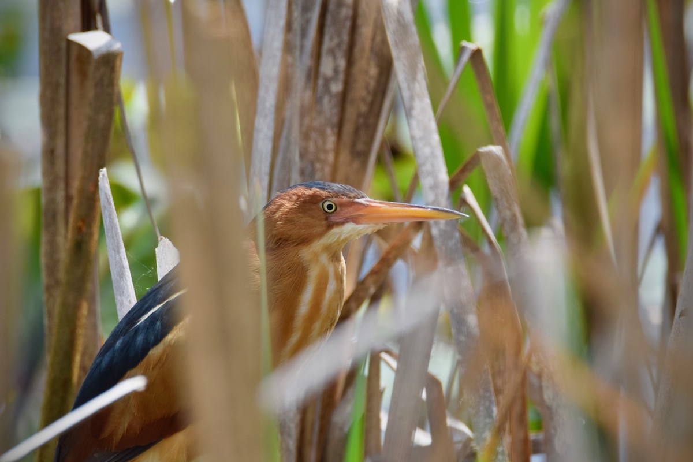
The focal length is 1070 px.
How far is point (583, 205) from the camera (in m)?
0.468
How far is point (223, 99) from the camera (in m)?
0.262
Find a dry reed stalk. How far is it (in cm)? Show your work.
Location: (70, 191)
Edges: (68, 36), (82, 379)
Size in pixels = sqrt((82 - 68)^2 + (379 - 36)^2) = 343 px
True size ≈ 14.3 cm
Depth = focal length * true size / size in pixels = 1070 * 14.3 / 343 = 44.6 cm
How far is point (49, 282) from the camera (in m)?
0.453
